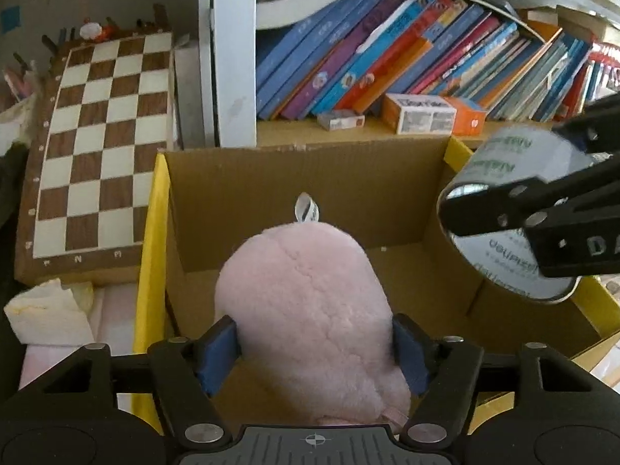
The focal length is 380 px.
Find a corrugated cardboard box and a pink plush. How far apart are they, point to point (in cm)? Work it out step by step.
Corrugated cardboard box: pixel (376, 189), depth: about 31.2 cm
Pink plush: pixel (303, 295), depth: about 13.4 cm
Gap in the image plane: about 7.8 cm
Depth gap = 31.2 - 13.4 = 17.8 cm
Distance = sqrt(gap in the image plane^2 + depth gap^2) = sqrt(7.8^2 + 17.8^2) = 19.4 cm
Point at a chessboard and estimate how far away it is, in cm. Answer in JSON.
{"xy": [105, 116], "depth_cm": 30.9}
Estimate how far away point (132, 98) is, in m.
0.323
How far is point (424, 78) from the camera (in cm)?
49.8
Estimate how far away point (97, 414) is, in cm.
5.9
